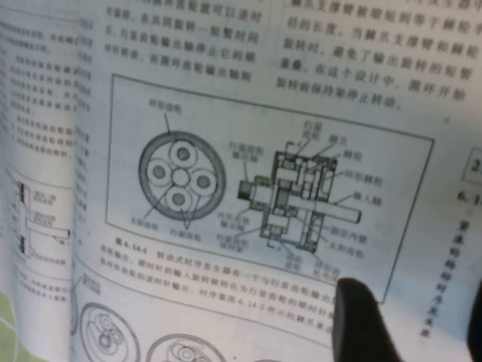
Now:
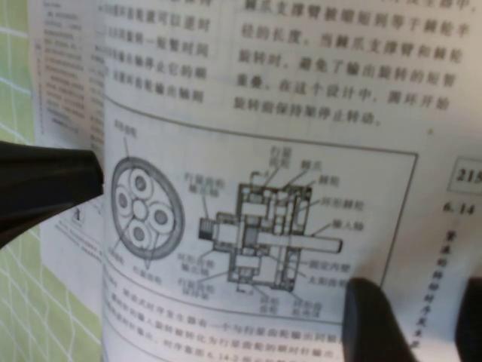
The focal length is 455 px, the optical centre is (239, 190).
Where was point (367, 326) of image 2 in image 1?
on the gripper
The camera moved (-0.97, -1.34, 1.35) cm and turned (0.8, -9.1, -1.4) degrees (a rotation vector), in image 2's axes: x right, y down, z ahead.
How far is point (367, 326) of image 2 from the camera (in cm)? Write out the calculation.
In image 1: it moves with the camera, so can't triangulate
Depth by eye: about 9.3 cm
